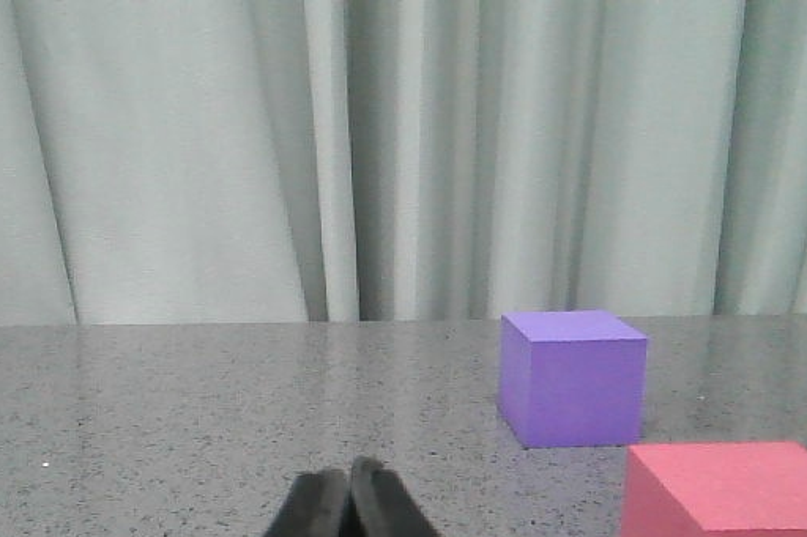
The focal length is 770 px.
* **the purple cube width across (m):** 0.079
